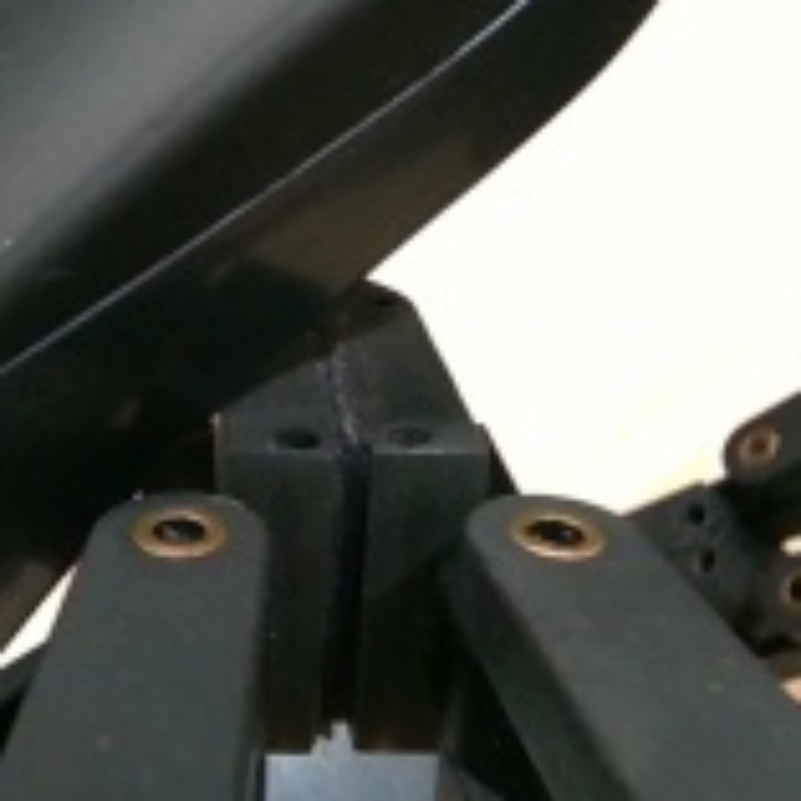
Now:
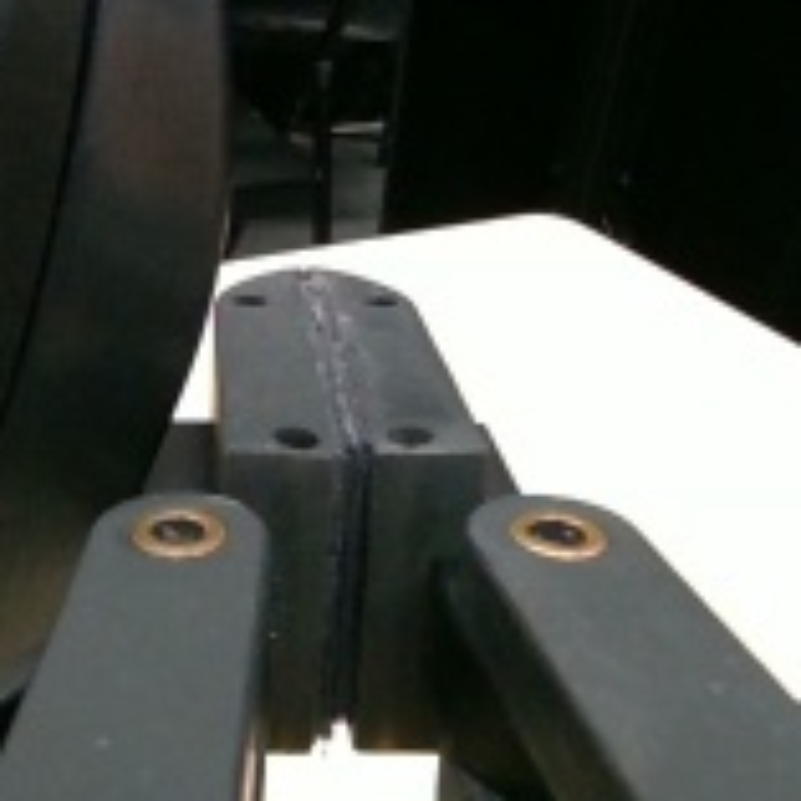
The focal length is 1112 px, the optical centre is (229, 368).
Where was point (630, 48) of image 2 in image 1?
out of view
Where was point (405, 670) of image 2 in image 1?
on the gripper
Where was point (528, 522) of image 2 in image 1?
on the gripper
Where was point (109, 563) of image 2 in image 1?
on the gripper
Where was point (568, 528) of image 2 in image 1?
on the gripper
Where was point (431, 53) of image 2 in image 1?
out of view
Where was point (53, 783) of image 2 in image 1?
on the gripper
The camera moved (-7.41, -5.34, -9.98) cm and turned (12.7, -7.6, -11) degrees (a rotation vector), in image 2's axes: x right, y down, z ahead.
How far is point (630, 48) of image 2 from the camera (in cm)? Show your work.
In image 1: out of view, so can't triangulate
Depth by eye ≈ 134.2 cm
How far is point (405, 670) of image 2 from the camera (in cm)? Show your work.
In image 1: it moves with the camera, so can't triangulate
Depth by eye ≈ 8.6 cm
